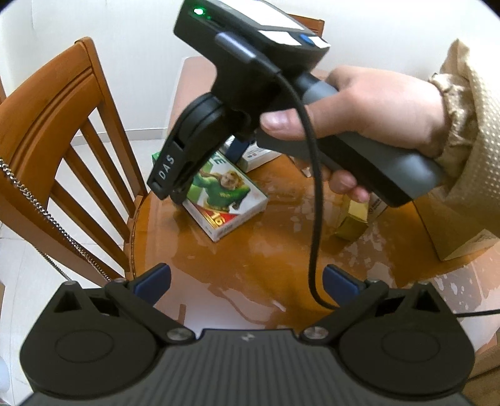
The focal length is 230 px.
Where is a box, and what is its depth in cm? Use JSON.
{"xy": [222, 199], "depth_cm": 22.8}
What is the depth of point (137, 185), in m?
0.624
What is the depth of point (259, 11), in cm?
10.2
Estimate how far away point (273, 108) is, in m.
0.138
